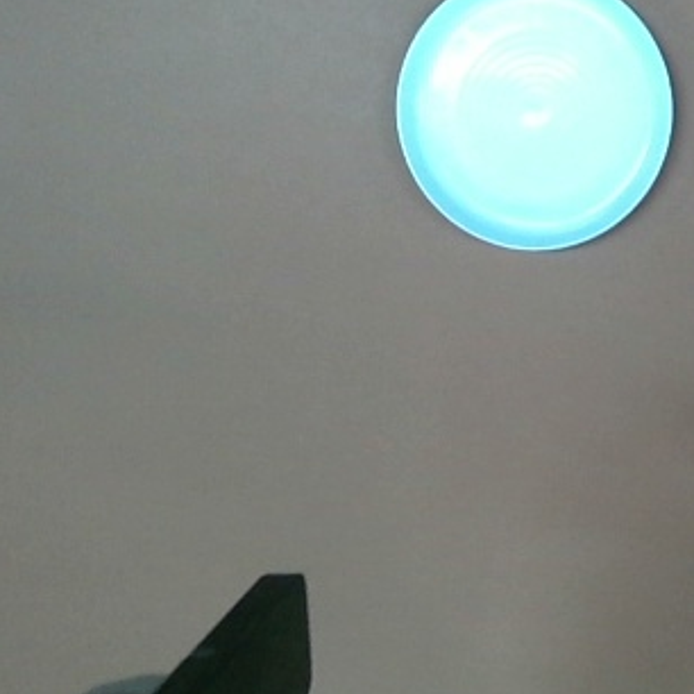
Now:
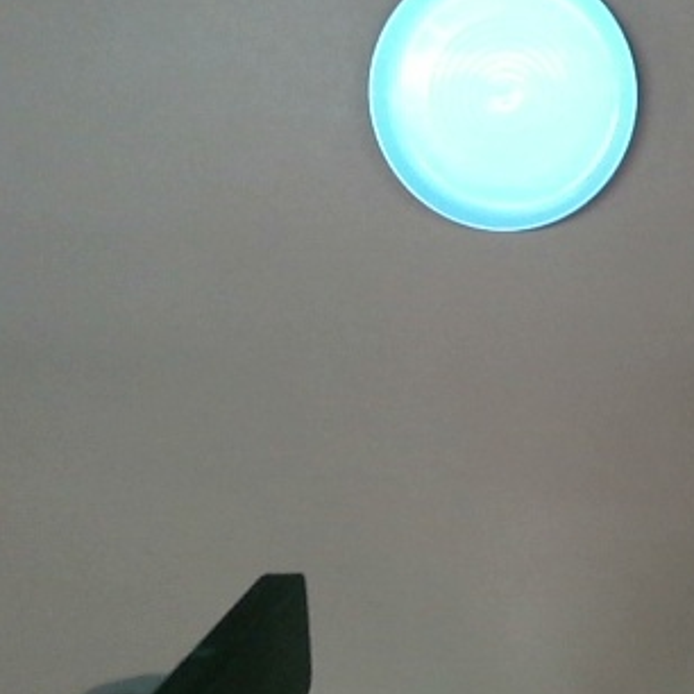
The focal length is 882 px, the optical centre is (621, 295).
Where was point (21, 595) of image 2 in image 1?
out of view
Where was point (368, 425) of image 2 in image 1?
[364, 433]
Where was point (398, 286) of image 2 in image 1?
[407, 295]
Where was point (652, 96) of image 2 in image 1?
[686, 125]
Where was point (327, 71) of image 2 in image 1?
[356, 69]
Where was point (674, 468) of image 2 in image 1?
[673, 504]
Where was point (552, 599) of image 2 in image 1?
[535, 626]
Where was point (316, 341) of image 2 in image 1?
[318, 343]
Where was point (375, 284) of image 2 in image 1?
[384, 291]
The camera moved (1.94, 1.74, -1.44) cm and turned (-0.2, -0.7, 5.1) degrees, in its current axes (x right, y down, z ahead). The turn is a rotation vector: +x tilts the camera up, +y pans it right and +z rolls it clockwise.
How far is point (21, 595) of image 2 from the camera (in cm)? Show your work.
In image 1: out of view, so can't triangulate
Estimated depth ≈ 70.1 cm
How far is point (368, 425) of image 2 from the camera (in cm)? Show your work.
In image 1: (364, 433)
Lens distortion: small
Without the rotation = (364, 433) rotated by (0.2, 0.7, -5.1) degrees = (389, 451)
Disparity in y = 451 - 425 = 26 px
Pixels from centre = 451 - 295 = 156 px
Depth = (focal length * move down - pixels from centre * move ahead) / disparity = (882 * 1.74 - 156 * (-1.44)) / 26 = (1534.68 - (-224.64)) / 26 = 1759.32 / 26 = 67.7 cm
